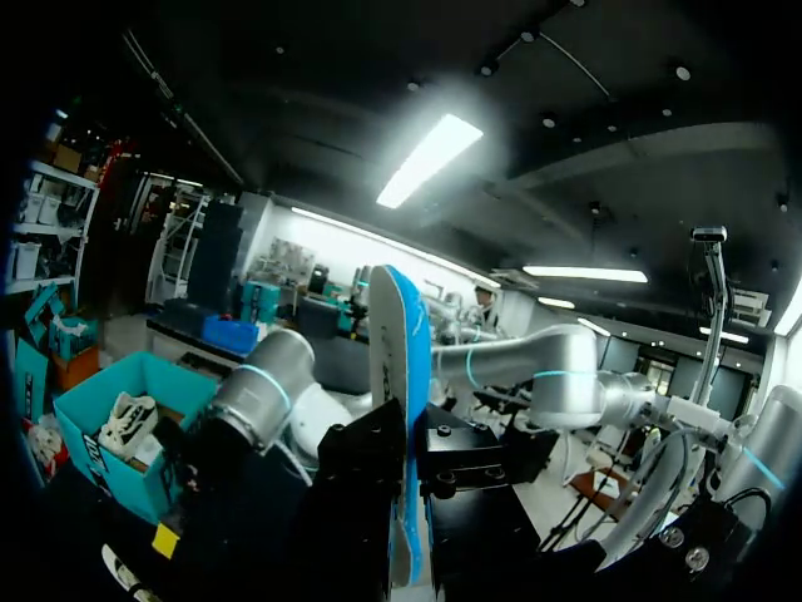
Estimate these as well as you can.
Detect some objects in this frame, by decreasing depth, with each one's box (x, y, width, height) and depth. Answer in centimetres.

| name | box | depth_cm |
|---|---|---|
| blue plastic bin | [241, 281, 40, 43] | 171.0 |
| blue plastic bin | [203, 316, 55, 39] | 122.9 |

